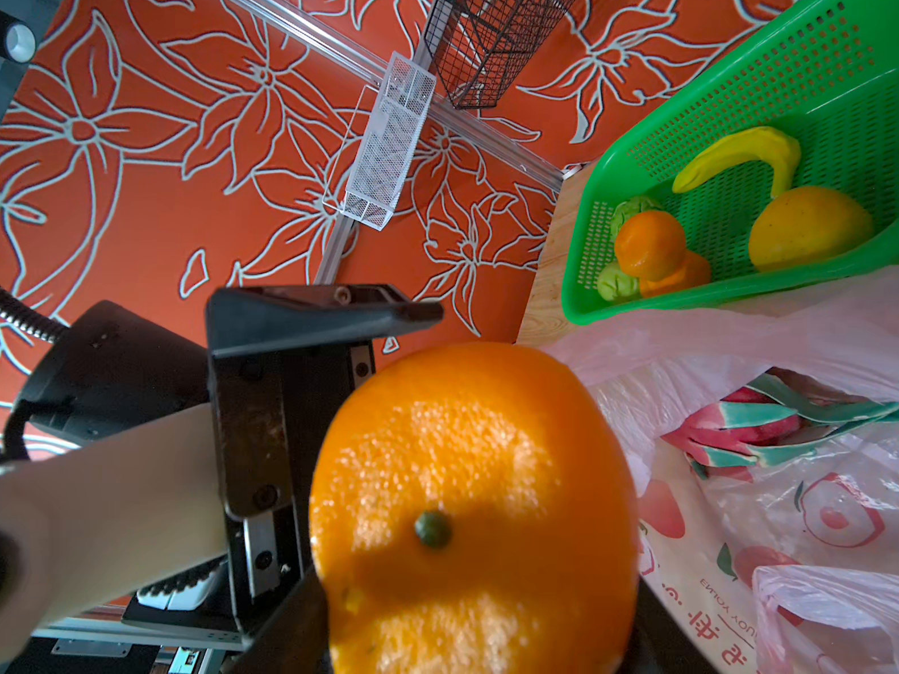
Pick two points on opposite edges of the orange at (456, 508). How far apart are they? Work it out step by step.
Real size ≈ 6.0 cm
Edges: (310, 508), (633, 508)
Size in the image = 633 − 310 = 323 px
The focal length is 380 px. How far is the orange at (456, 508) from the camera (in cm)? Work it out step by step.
Distance from the camera = focal length × real size ÷ size in the image = 380 × 6.0 ÷ 323 = 7.1 cm
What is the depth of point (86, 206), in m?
0.624
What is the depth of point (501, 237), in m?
0.898
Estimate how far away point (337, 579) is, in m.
0.072
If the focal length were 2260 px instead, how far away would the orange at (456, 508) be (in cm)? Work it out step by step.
Distance from the camera = focal length × real size ÷ size in the image = 2260 × 6.0 ÷ 323 = 42.0 cm
